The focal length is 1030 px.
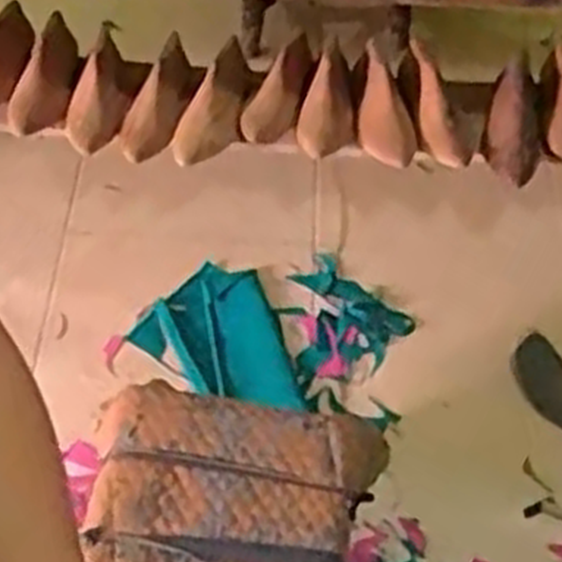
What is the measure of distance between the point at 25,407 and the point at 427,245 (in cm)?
144.8

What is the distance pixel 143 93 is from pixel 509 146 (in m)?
0.541

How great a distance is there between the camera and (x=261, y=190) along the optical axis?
1.819 meters

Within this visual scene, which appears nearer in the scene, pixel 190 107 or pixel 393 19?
pixel 190 107

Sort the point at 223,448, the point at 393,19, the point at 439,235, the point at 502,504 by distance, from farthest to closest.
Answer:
the point at 393,19, the point at 439,235, the point at 502,504, the point at 223,448

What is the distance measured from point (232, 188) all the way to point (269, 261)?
0.174m

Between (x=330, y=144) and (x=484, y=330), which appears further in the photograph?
(x=484, y=330)

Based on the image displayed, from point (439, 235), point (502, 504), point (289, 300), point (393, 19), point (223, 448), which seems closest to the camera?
point (223, 448)

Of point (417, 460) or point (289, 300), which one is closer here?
point (417, 460)

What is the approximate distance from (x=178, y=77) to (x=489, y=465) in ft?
2.381

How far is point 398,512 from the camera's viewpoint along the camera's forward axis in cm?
137.1

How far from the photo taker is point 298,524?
1.071 m

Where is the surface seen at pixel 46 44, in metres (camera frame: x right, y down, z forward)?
(-0.352, -0.354, 1.534)

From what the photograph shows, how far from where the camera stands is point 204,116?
1.499 meters

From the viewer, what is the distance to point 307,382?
1.515 m

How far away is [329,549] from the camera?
3.481 feet

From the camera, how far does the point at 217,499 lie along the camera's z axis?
1.084 meters

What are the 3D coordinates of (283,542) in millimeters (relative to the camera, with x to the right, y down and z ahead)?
(3, 269, 1064)

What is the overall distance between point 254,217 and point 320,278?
0.209 metres

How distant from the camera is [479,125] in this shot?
154.6cm

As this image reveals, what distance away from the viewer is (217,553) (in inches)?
41.16

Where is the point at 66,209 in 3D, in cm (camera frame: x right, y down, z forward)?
(-36.9, -12.4, 176.7)

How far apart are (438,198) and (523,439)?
20.69 inches
